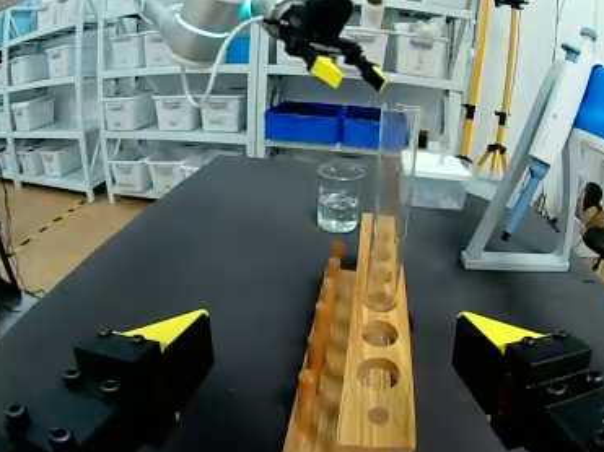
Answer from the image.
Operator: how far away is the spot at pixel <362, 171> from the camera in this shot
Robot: approximately 46.3 cm
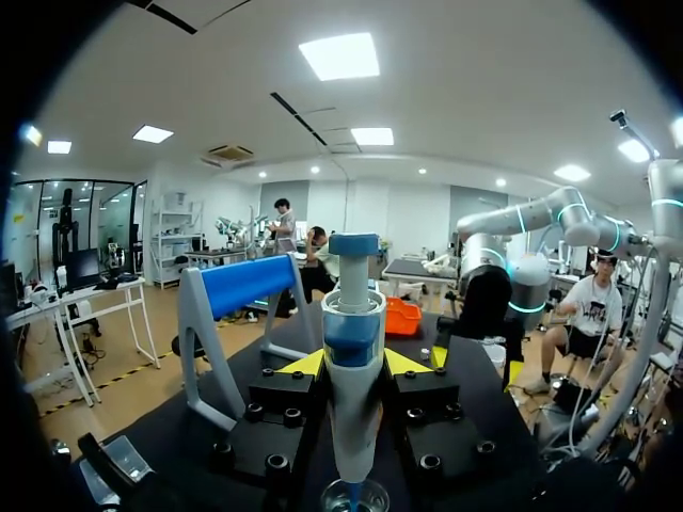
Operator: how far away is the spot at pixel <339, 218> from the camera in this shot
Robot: approximately 563.3 cm
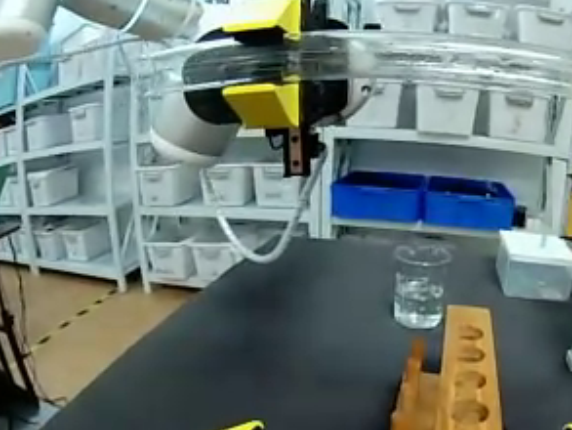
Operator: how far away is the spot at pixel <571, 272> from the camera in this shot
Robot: approximately 45.9 cm
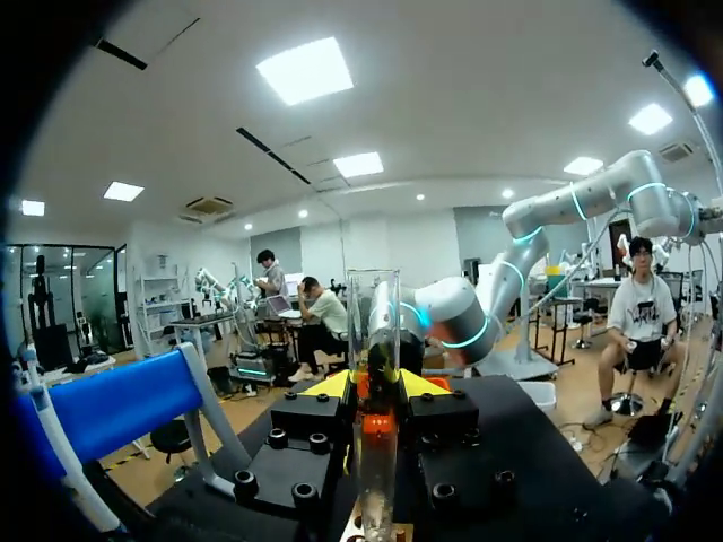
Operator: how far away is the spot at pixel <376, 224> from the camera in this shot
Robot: approximately 526.5 cm
